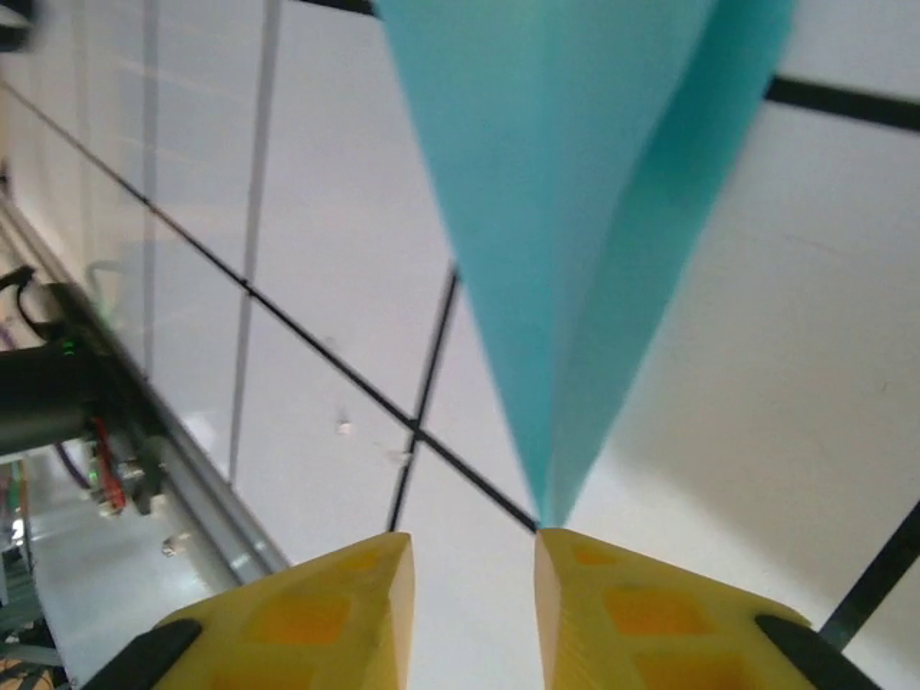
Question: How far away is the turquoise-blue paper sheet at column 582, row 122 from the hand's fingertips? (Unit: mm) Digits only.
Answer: 83

